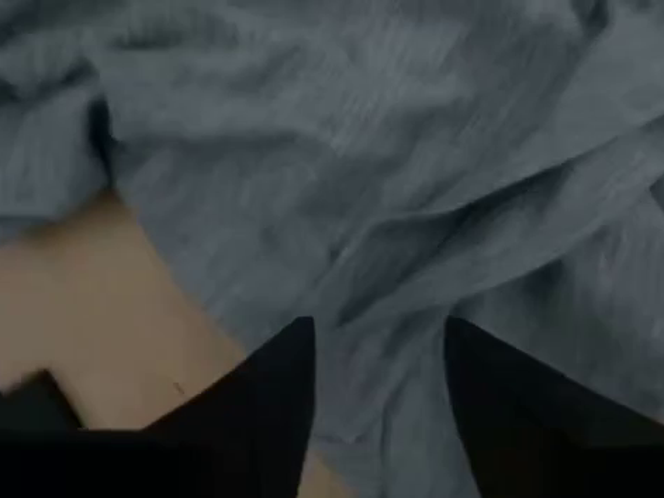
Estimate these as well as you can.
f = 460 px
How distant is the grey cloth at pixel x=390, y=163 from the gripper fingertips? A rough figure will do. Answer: It's 5 cm.
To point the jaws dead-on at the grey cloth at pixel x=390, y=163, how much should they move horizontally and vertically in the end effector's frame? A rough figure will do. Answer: Shift 1 cm to the right and 3 cm up.
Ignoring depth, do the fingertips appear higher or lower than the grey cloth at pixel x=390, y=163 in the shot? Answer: The fingertips are lower in the shot.
